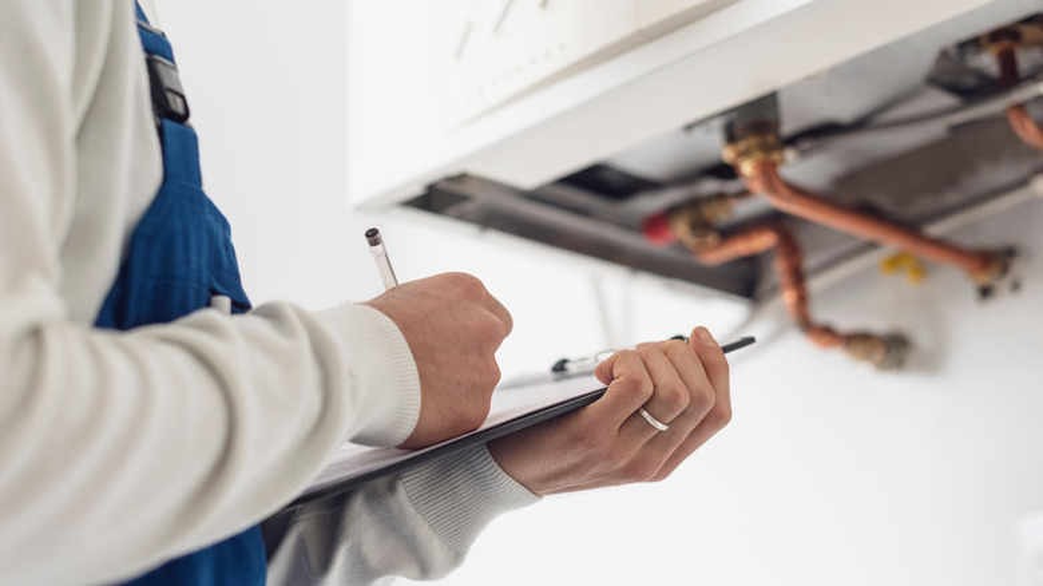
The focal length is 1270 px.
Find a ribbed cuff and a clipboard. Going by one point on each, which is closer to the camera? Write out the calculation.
Ribbed cuff: pixel (463, 495), depth ≈ 81.5 cm
Clipboard: pixel (496, 426), depth ≈ 66.0 cm
Compare the depths: 66.0 < 81.5
Closer to the camera: clipboard
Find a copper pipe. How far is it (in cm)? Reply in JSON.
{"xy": [859, 222], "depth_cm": 128.6}
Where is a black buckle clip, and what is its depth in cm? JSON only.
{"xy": [167, 90], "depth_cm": 71.8}
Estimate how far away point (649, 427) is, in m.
0.753
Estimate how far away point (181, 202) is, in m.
0.694
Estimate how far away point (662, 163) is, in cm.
135.3
